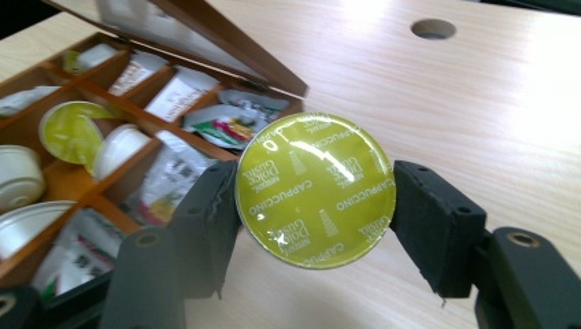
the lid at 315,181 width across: 0.05 m
